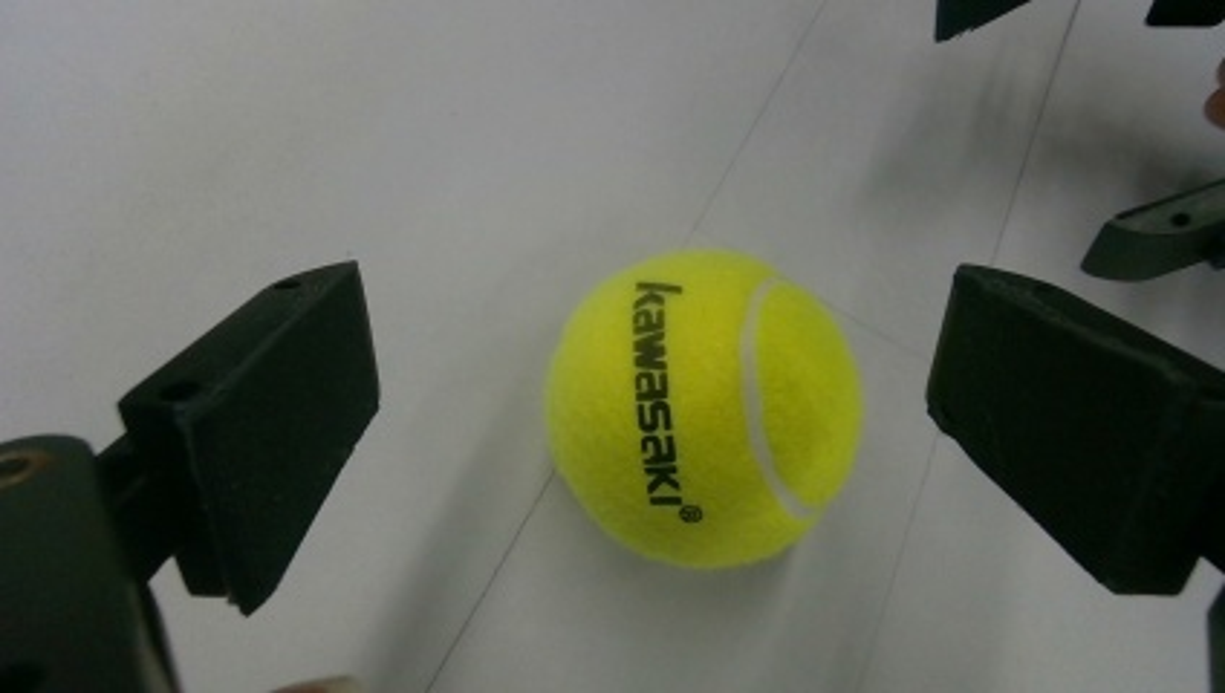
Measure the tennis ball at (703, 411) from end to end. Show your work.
True span ~ 6.0 cm
Edges: (703, 252), (703, 567)
Span in pixels = 567 - 252 = 315 px
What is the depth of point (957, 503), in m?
0.175
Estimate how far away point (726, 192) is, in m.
0.201
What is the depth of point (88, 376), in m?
0.146
